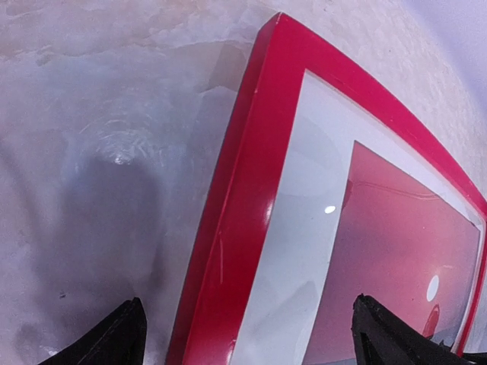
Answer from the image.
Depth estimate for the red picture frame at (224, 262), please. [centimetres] 9.4 centimetres
